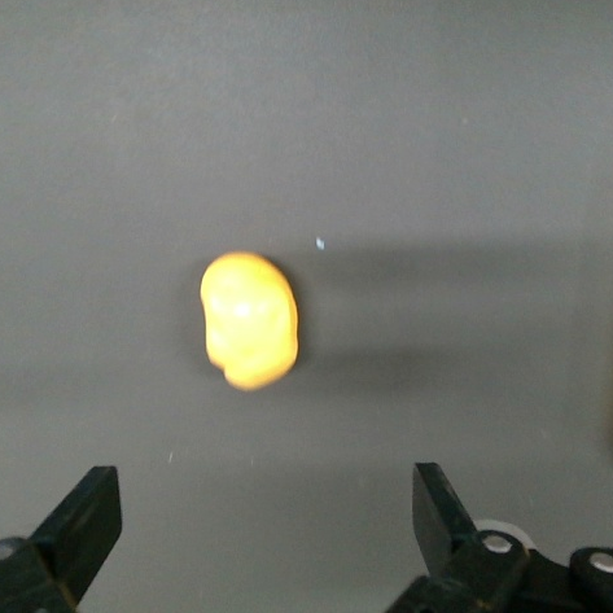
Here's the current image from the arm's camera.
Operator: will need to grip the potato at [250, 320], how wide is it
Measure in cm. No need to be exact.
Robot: 6 cm.
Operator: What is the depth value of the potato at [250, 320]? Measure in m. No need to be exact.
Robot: 0.33 m.
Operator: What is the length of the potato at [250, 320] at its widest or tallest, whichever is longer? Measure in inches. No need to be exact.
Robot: 4 in.
